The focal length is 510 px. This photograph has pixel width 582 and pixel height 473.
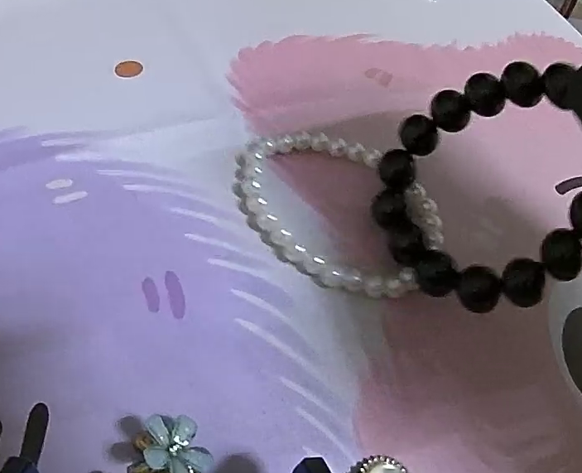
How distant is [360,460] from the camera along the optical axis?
142mm

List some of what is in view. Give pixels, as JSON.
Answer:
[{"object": "white pearl bracelet", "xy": [270, 226]}]

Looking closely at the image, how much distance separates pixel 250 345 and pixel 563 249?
0.102 metres

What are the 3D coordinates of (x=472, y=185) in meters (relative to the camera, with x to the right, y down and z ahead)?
(0.081, -0.025, 0.215)

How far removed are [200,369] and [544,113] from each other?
24.3 centimetres

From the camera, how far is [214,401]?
0.143 metres

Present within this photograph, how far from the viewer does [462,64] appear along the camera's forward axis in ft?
0.888

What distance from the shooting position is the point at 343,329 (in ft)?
0.539

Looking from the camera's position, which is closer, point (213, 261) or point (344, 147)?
point (213, 261)

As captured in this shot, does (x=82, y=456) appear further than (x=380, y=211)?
No

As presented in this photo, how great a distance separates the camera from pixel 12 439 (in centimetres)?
12.3

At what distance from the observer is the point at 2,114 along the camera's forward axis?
0.625 feet

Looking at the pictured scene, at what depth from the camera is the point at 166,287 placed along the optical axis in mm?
160

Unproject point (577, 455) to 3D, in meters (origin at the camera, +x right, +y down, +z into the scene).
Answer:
(0.114, 0.072, 0.158)

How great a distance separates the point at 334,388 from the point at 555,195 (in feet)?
0.512

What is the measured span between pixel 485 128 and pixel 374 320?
13.1cm

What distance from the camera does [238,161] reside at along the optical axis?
0.194 m

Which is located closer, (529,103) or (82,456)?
(82,456)
